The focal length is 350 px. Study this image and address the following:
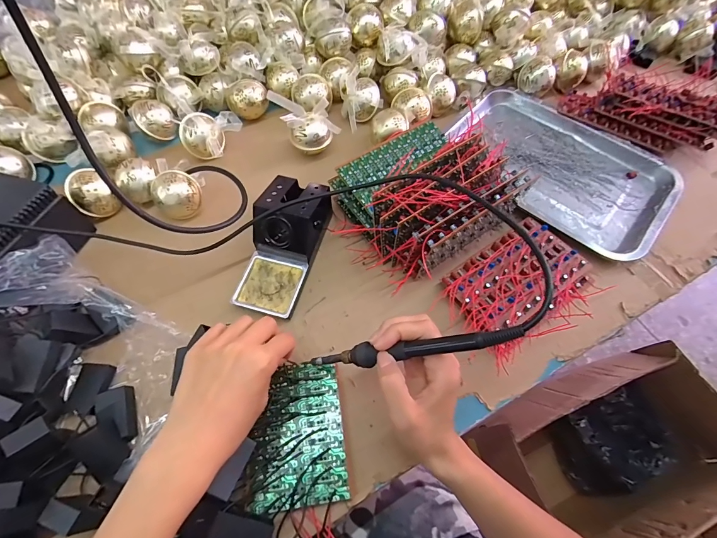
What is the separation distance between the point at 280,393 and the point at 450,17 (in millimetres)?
614

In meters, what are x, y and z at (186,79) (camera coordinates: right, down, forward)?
(-0.260, -0.287, 0.532)

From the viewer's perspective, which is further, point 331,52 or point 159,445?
point 331,52

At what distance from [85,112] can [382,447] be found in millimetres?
588

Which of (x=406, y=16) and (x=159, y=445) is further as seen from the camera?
(x=406, y=16)

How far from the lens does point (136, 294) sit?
424 mm

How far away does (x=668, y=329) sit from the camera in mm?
1164

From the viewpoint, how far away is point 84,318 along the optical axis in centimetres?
38.3

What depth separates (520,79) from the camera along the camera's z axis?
56.2cm

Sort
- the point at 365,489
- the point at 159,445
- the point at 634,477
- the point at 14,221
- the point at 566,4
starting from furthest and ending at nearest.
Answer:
the point at 634,477 → the point at 566,4 → the point at 14,221 → the point at 365,489 → the point at 159,445

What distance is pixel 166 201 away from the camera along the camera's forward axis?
43.7 centimetres

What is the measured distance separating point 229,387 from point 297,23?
22.58 inches

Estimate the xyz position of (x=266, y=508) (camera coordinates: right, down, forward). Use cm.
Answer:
(-8.1, 21.1, 30.8)

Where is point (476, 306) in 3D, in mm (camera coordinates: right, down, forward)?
(129, 41, 386)

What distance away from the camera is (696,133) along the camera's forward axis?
48.8 centimetres

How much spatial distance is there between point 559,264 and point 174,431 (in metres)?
0.418

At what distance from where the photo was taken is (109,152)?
473 mm

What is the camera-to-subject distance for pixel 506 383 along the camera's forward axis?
0.372 metres

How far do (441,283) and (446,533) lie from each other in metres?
0.305

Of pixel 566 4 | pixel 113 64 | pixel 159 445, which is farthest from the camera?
pixel 566 4

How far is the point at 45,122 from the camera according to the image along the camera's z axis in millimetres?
478

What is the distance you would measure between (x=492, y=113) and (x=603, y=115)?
0.514ft
